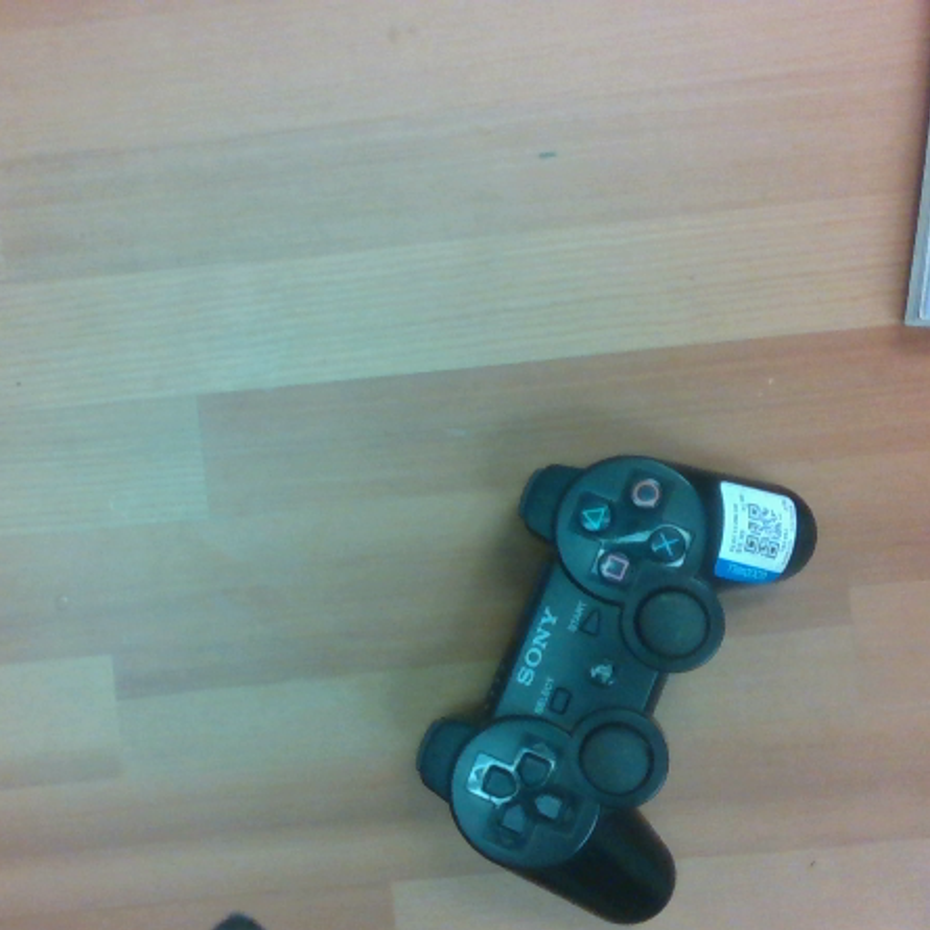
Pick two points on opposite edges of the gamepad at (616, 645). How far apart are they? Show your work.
Physical size ≈ 12.5 cm
Opposite edges: (523, 875), (689, 469)
Size in the image = sqrt((689 - 523)^2 + (875 - 469)^2) = 439 px
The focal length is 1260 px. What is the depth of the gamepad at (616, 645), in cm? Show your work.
Depth = focal length * physical size / size in the image = 1260 * 12.5 / 439 = 35.9 cm
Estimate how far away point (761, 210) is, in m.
0.395
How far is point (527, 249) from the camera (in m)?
0.397
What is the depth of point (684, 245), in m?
0.396
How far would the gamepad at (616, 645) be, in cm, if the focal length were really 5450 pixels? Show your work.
Depth = focal length * physical size / size in the image = 5450 * 12.5 / 439 = 155.2 cm
